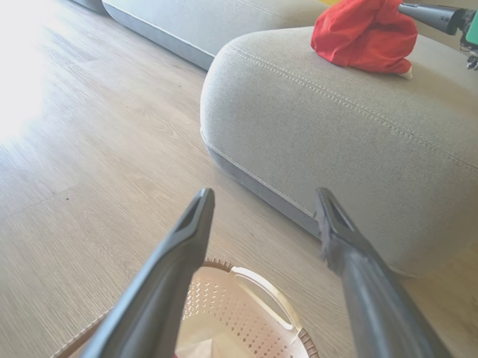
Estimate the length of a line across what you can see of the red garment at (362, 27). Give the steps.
True size ~ 15.9 cm
Endpoints: (317, 19), (416, 37)
Apparent size = sqrt((416 - 317)**2 + (37 - 19)**2) = 101 px
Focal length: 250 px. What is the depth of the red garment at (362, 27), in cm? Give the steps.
Depth = focal length * true size / apparent size = 250 * 15.9 / 101 = 39.4 cm
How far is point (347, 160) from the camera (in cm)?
40.5
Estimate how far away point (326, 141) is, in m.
0.41
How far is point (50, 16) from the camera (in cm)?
122.7
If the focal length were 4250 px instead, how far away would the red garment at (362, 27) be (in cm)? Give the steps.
Depth = focal length * true size / apparent size = 4250 * 15.9 / 101 = 669.1 cm
